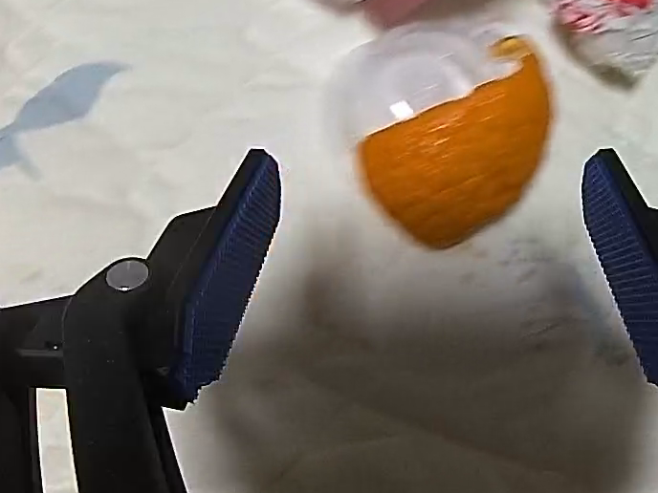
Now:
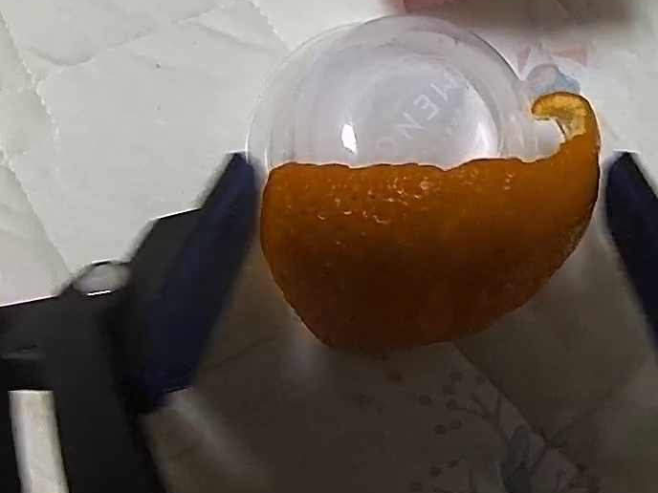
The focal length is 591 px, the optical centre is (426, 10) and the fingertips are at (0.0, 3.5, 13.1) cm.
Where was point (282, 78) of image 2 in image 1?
[330, 97]
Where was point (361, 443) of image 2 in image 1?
[480, 305]
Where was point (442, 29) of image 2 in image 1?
[417, 29]
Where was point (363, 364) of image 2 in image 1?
[454, 251]
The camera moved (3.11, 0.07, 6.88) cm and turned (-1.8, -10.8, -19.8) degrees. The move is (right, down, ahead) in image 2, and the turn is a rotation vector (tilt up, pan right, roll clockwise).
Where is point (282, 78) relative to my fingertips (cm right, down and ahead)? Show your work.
Same point in image 1: (330, 97)
Lens distortion: small
Without the rotation = (330, 97) rotated by (1.8, 10.8, 19.8) degrees = (420, 59)
Disparity in x = 420 − 282 = 138 px
Pixels from centre = 420 − 426 = -6 px
Depth = (focal length × move right − pixels from centre × move ahead) ÷ disparity = (591 × 3.11 − (-6) × 6.88) ÷ 138 = (1838.01 − (-41.28)) ÷ 138 = 1879.29 ÷ 138 = 13.6 cm
Right of the camera = (x − centre x) × depth ÷ focal length = (282 − 426) × 13.6 ÷ 591 = -3.3 cm
Down from the camera = (y − centre y) × depth ÷ focal length = (78 − 10) × 13.6 ÷ 591 = 1.6 cm
From the fingertips = (right, down, depth) − fingertips = (-3.3, 1.6, 13.6) − (0.0, 3.5, 13.1) = (-3.3, -1.9, 0.5) cm
Between the fingers? maybe
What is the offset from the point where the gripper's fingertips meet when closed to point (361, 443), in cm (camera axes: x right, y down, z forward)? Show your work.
Same point in image 1: (480, 305)
Lens distortion: too large to triangulate
Depth by eye ≈ 10.4 cm
Right of the camera ≈ -1.4 cm
Down from the camera ≈ 9.6 cm
From the fingertips = (right, down, depth) − fingertips = (-1.4, 9.6, 10.4) − (0.0, 3.5, 13.1) = (-1.4, 6.1, -2.7) cm
Between the fingers? no
